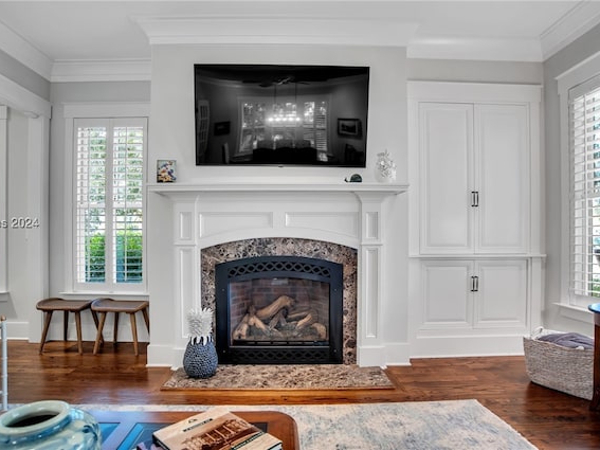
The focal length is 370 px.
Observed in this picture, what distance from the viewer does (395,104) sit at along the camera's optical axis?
10.4ft

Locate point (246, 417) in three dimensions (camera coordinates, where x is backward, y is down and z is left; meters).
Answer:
(-1.38, 0.73, 0.20)

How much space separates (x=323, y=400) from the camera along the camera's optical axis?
8.07ft

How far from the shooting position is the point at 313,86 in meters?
3.05

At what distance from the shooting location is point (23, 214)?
3.80 m

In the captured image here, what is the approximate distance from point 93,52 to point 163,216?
6.22 feet

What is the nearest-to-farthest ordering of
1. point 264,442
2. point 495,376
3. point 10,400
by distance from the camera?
point 264,442 → point 10,400 → point 495,376

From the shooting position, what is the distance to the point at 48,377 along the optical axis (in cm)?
284

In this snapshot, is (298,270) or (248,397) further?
(298,270)

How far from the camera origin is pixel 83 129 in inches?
150

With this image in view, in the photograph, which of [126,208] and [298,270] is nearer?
[298,270]

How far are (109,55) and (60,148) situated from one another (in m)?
1.10

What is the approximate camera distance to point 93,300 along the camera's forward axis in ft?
11.9

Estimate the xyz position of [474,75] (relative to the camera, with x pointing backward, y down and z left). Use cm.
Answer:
(-347, -141, -164)

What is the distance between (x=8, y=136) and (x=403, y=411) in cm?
455

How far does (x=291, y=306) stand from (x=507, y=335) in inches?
81.0

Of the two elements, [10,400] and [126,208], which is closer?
[10,400]

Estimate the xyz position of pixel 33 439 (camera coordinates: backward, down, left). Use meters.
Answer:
(-0.88, 0.52, 0.65)

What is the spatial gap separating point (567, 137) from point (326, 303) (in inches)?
101

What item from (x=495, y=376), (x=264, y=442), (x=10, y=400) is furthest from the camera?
(x=495, y=376)

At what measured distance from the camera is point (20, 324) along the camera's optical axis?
3814 mm

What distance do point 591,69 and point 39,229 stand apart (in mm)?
5228

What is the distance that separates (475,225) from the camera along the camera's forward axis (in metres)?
3.43
